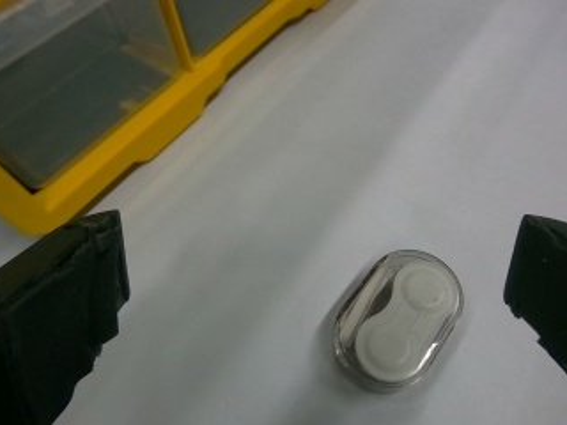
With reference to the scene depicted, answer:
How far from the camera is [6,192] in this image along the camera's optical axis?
0.17 meters

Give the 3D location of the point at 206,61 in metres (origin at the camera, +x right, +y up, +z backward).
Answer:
(-0.051, 0.100, -0.252)

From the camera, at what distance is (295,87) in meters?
0.27

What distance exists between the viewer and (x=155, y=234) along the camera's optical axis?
21.1 centimetres

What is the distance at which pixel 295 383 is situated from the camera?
0.17m

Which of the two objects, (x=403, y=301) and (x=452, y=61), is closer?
(x=403, y=301)

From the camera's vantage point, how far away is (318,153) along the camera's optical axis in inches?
9.26

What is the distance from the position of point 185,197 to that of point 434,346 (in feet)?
0.49

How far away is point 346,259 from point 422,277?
40 millimetres

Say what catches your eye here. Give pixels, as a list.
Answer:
- small clear case (397, 321)

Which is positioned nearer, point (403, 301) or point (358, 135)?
point (403, 301)

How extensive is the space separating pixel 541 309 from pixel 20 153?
0.694ft

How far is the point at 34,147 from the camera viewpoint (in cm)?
18.6

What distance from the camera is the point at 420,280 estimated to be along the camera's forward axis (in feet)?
0.55

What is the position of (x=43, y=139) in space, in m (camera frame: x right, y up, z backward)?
(-0.119, 0.036, -0.188)

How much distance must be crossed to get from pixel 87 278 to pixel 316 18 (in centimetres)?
30.0

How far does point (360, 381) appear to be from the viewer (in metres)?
0.16

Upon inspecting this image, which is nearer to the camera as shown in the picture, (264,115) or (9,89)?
(9,89)
